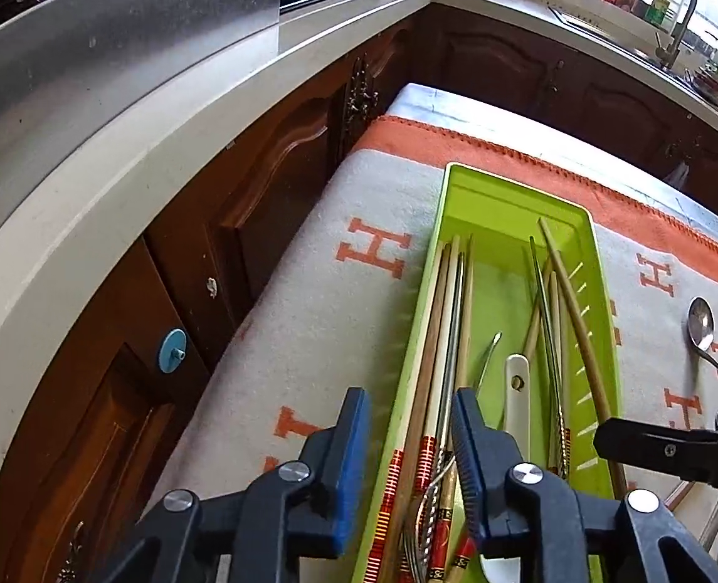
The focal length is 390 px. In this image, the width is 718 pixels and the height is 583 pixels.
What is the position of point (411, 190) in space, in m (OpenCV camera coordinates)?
(0.042, -0.085, 0.314)

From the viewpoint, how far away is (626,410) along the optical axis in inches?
8.15

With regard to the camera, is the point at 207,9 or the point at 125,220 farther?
the point at 207,9

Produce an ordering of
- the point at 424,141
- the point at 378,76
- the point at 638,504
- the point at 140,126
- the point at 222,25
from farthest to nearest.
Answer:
the point at 378,76
the point at 424,141
the point at 222,25
the point at 140,126
the point at 638,504

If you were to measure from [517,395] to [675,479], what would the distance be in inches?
6.20

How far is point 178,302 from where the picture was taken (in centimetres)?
27.5

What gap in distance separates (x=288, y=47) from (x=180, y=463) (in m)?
0.300

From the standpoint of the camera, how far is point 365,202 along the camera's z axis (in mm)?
298

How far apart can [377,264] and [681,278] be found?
31.8 centimetres

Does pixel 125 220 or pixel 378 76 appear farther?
pixel 378 76

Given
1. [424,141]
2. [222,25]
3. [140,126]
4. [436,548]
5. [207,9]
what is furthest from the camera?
[424,141]

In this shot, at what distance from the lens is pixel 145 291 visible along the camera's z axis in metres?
0.229

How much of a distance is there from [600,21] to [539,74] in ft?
2.018

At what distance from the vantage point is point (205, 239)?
0.287 meters

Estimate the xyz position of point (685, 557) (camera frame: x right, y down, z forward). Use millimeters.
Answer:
(58, 49, 38)

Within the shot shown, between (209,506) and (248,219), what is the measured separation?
31.9cm

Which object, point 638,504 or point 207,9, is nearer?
point 638,504

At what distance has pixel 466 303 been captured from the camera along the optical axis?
24.1 centimetres

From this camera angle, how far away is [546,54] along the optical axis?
2.209 feet

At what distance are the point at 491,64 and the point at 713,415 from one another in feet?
2.729

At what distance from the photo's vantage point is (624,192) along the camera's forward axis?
1.261ft

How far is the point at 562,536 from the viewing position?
0.052m

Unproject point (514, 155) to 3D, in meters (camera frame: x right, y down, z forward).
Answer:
(0.164, -0.149, 0.374)
